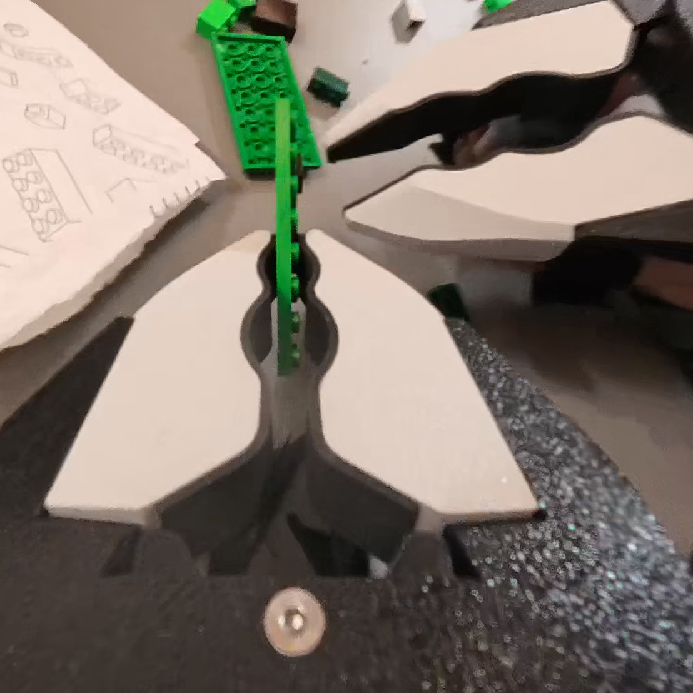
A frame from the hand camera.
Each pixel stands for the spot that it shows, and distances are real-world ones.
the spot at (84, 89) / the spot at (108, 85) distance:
0.01 m
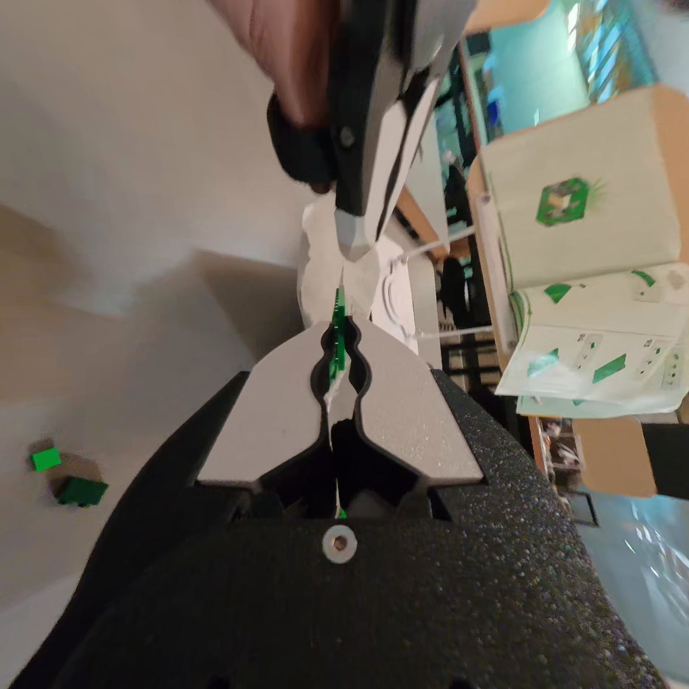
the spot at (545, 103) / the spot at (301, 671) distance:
5.72 m
